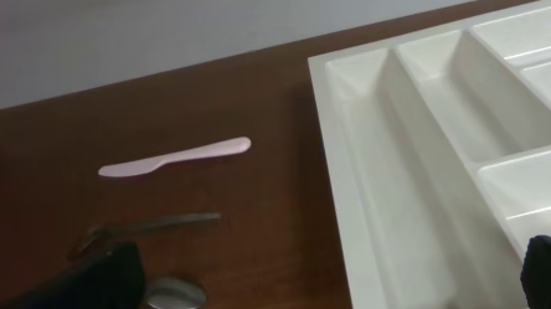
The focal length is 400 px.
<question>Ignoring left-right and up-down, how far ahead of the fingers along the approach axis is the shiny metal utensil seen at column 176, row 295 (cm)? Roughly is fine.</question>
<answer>roughly 13 cm</answer>
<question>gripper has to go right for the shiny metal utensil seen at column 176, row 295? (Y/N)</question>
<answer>N</answer>
